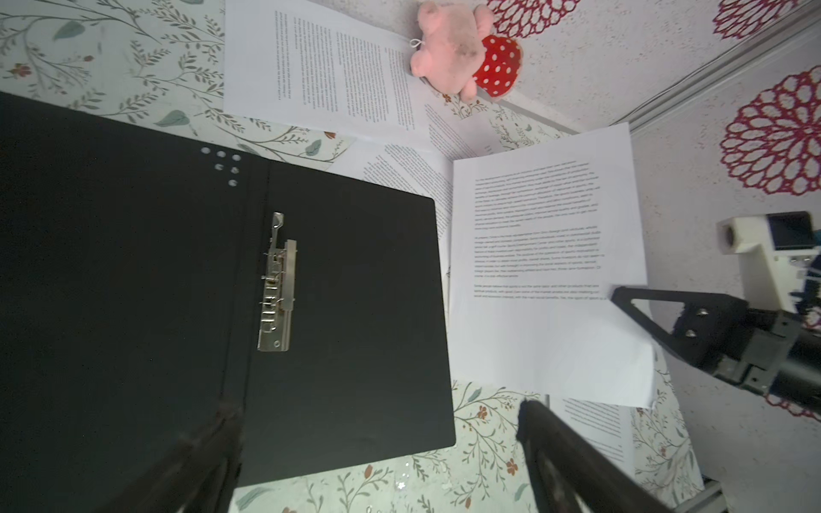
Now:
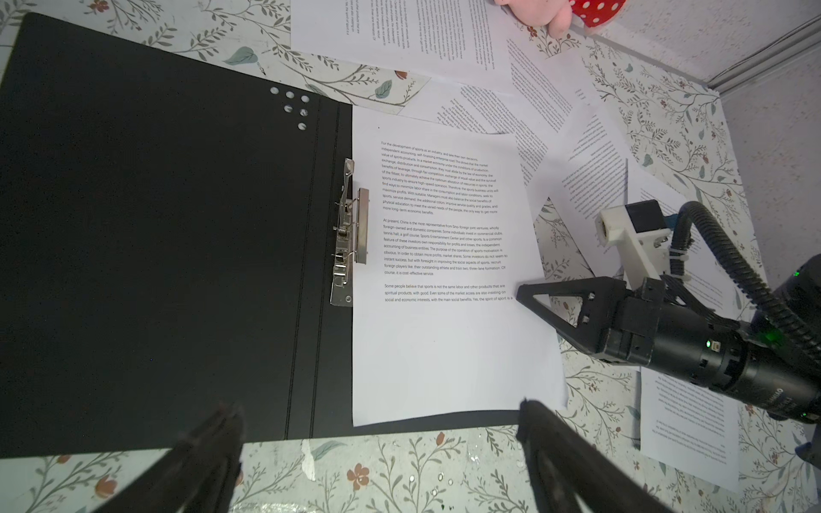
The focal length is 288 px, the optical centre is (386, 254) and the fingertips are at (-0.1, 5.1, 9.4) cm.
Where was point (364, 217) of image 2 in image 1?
[292, 266]
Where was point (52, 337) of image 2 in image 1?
out of view
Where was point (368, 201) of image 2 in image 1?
[294, 251]
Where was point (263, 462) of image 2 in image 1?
out of view
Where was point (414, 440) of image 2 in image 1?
[343, 476]
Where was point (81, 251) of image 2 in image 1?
out of view
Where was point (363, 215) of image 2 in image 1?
[291, 264]
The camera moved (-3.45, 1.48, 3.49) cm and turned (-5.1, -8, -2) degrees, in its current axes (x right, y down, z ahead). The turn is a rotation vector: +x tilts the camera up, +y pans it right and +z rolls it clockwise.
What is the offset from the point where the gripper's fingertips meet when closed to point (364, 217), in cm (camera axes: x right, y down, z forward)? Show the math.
In image 1: (292, 266)
Lens distortion: small
Without the rotation = (292, 266) rotated by (5.1, 8, 2) degrees = (335, 238)
Shift in x = 335 - 364 = -29 px
Pixels from centre = 335 - 386 = -51 px
Depth = (focal length × move right - pixels from centre × move ahead) / shift = (288 × (-3.45) - (-51) × 3.49) / (-29) = (-993.6 - (-177.99)) / (-29) = -815.61 / (-29) = 28.1 cm
Right of the camera ≈ -2.2 cm
Down from the camera ≈ -3.3 cm
Offset = (right, down, depth) - fingertips = (-2.2, -3.3, 28.1) - (-0.1, 5.1, 9.4) = (-2.1, -8.4, 18.7) cm
Would the fingertips close on that exact spot? no
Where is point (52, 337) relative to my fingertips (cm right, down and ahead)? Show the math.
In image 1: out of view, so can't triangulate
Estimated depth ≈ 20.0 cm
Right of the camera ≈ -23.3 cm
Down from the camera ≈ 5.4 cm
Offset = (right, down, depth) - fingertips = (-23.3, 5.4, 20.0) - (-0.1, 5.1, 9.4) = (-23.2, 0.3, 10.6) cm
Would the fingertips close on that exact spot? no
